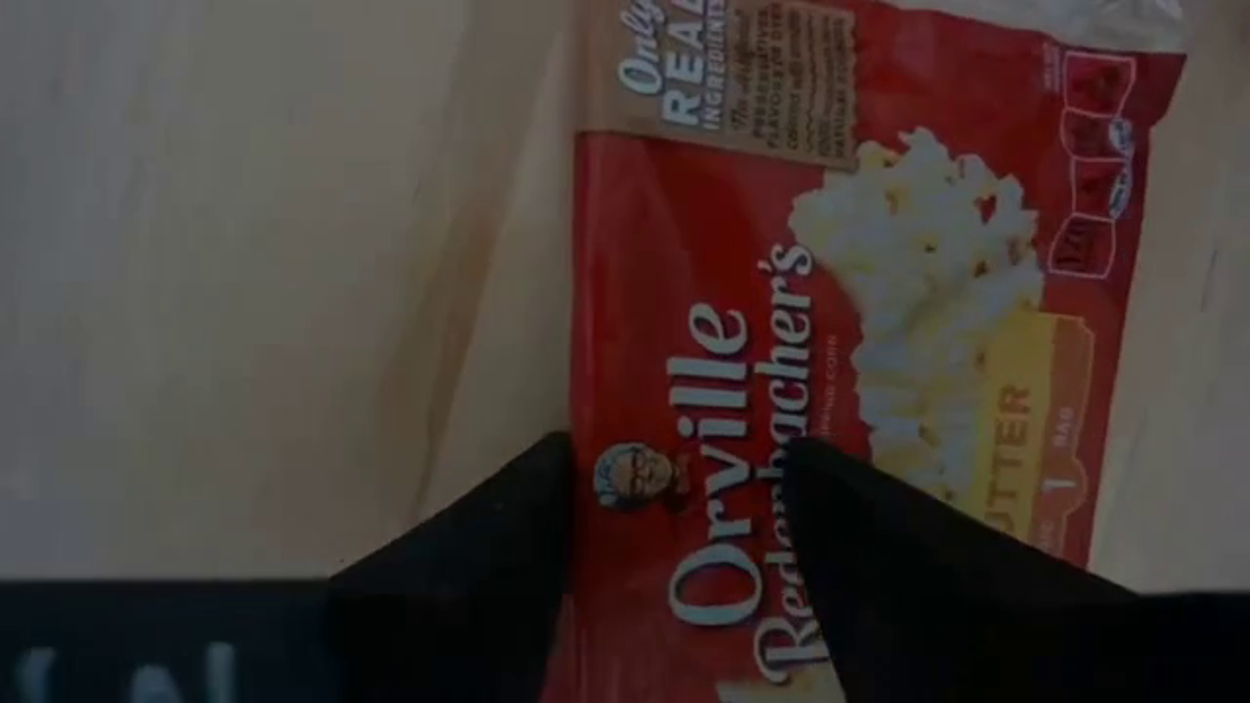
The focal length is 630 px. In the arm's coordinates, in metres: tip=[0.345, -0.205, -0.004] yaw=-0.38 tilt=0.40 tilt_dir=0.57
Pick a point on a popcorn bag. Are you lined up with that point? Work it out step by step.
Popcorn bag: pixel (862, 163)
Going straight down, the gripper lands at: (688, 468)
Gap right in the image ≈ 0.030 m
Gap up in the image ≈ 0.053 m
Image right, in the arm's axes = (cos(yaw), sin(yaw)) = (cos(-0.38), sin(-0.38)) = (0.929, -0.371)
Image up, in the arm's axes = (-sin(yaw), cos(yaw)) = (0.371, 0.929)
Move = gap right × image right + gap up × image up = 0.030 × (0.929, -0.371) + 0.053 × (0.371, 0.929) = (0.048, 0.038) m
New position = tip + move = (0.345, -0.205) + (0.048, 0.038) = (0.393, -0.167) m
Length of the move = √(0.048² + 0.038²) = 0.061 m
Lined up (within 0.02 m)? 0.061 ≥ 0.02, so no
